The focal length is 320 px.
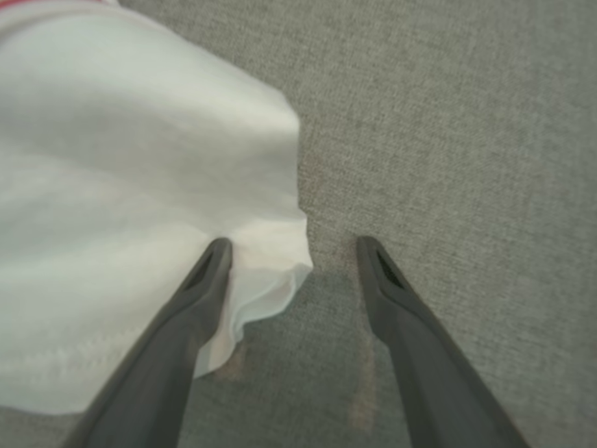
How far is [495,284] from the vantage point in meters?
0.096

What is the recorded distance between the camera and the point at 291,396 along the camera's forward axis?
0.087 meters

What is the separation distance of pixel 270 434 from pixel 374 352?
3.6cm

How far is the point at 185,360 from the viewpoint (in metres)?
0.069

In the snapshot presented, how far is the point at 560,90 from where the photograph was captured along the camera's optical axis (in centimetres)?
10.9

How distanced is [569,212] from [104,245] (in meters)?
0.142

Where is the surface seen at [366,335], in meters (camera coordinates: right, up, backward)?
(0.019, -0.031, -0.090)

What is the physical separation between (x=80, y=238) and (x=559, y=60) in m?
0.167

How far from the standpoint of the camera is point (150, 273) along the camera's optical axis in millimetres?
89

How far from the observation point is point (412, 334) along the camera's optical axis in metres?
0.072

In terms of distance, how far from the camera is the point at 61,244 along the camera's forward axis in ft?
0.292

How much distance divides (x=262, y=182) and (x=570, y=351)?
10.4cm

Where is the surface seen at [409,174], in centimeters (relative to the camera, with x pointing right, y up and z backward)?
(3.3, 1.5, -9.8)

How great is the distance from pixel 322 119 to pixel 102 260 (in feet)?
0.252

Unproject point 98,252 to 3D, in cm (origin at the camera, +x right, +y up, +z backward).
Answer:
(-5.9, -0.9, -9.0)

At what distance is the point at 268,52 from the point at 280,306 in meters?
0.076

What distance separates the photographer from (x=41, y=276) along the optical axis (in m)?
0.087

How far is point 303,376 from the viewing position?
0.288 feet
